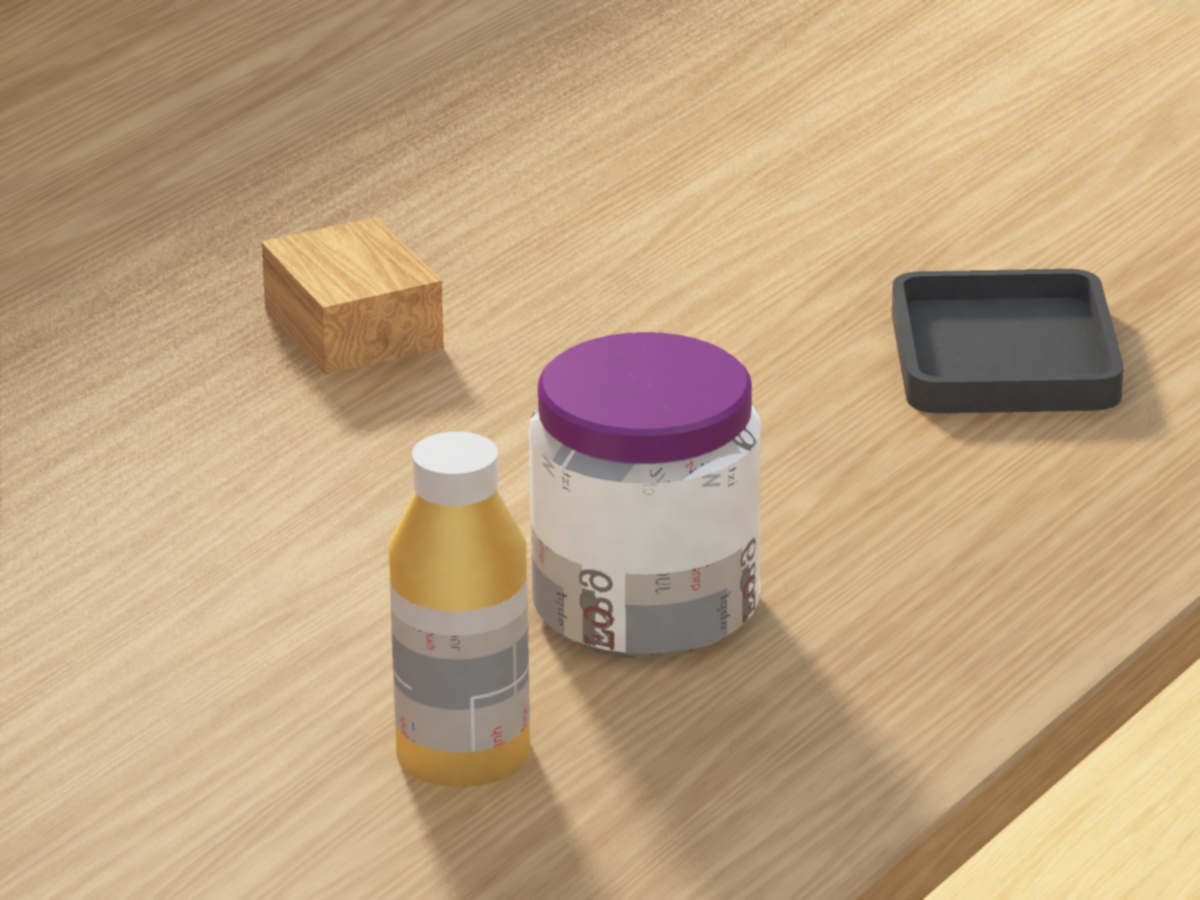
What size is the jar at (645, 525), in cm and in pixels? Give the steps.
Physical span ≈ 12.4 cm
Opposite edges: (645, 332), (645, 657)
Span in the image = 657 − 332 = 325 px
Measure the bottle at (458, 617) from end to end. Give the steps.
Physical span ≈ 13.1 cm
Opposite edges: (455, 432), (462, 786)
Span in the image = √((462 − 455)² + (786 − 432)²) = 354 px
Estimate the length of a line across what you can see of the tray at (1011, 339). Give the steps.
Physical span ≈ 9.3 cm
Opposite edges: (896, 342), (1116, 338)
Span in the image = √((1116 − 896)² + (342 − 338)²) = 220 px
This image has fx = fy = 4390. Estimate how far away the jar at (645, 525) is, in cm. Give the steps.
Depth = focal length × physical span ÷ span in the image = 4390 × 12.4 ÷ 325 = 167.5 cm
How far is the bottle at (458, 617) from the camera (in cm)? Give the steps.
Depth = focal length × physical span ÷ span in the image = 4390 × 13.1 ÷ 354 = 162.5 cm
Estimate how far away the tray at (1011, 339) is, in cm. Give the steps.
Depth = focal length × physical span ÷ span in the image = 4390 × 9.3 ÷ 220 = 185.6 cm
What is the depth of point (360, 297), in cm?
184.9
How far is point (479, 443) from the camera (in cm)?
154.9
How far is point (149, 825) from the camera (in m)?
1.563
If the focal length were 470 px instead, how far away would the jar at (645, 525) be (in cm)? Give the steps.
Depth = focal length × physical span ÷ span in the image = 470 × 12.4 ÷ 325 = 17.9 cm
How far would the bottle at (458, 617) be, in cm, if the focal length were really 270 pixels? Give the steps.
Depth = focal length × physical span ÷ span in the image = 270 × 13.1 ÷ 354 = 10.0 cm
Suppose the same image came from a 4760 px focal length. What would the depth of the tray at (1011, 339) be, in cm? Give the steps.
Depth = focal length × physical span ÷ span in the image = 4760 × 9.3 ÷ 220 = 201.2 cm
